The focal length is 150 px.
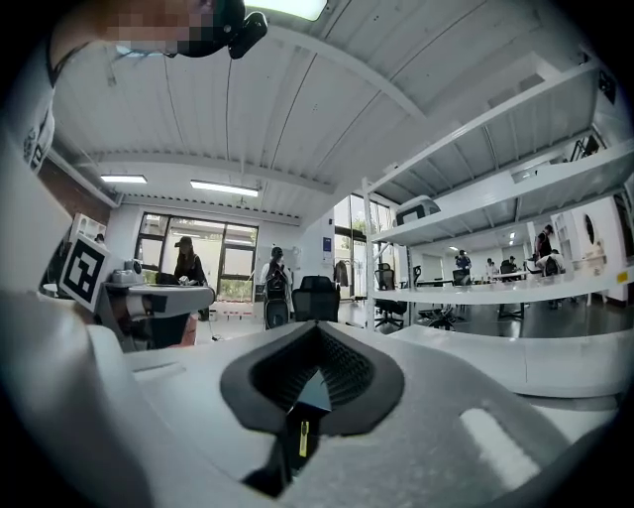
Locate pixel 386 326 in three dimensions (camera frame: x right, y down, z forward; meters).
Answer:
(1.144, 1.301, 2.178)

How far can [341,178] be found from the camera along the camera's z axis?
2505 millimetres

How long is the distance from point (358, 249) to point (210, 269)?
485.8 centimetres

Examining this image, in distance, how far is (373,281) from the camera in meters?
1.03

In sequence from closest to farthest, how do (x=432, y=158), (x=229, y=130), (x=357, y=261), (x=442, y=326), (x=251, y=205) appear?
(x=432, y=158)
(x=442, y=326)
(x=229, y=130)
(x=251, y=205)
(x=357, y=261)

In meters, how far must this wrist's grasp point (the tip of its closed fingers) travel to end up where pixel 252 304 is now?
4.07

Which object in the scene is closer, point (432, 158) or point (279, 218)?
point (432, 158)

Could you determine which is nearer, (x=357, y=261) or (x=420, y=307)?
(x=420, y=307)

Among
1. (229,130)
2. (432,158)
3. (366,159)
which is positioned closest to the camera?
(432,158)

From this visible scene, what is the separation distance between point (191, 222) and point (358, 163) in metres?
4.42

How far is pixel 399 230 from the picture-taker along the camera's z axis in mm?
876

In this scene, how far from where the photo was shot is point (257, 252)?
3.77 m

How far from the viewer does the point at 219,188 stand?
2.09 metres

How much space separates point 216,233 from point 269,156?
2918 mm

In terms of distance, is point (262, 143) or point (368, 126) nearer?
point (368, 126)

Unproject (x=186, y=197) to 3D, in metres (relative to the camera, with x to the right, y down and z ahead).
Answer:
(-3.321, -1.279, 2.948)

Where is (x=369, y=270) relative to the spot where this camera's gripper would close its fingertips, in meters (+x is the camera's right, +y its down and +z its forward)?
(0.381, 0.107, 0.945)

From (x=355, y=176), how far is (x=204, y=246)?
4099mm

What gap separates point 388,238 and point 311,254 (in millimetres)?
3448

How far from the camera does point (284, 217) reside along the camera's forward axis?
13.558ft

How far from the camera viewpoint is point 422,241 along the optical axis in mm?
1164

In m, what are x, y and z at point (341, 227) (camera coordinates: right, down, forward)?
(0.849, -0.755, 5.335)

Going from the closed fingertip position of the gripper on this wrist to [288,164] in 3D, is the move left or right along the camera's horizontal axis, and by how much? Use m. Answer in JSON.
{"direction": "left", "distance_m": 0.458}

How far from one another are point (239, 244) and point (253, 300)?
5.260 ft

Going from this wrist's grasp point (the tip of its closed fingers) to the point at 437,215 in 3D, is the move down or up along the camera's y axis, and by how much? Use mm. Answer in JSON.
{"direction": "up", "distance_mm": 226}

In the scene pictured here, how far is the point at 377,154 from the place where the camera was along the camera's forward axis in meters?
1.80

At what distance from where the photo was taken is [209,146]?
163.5 centimetres
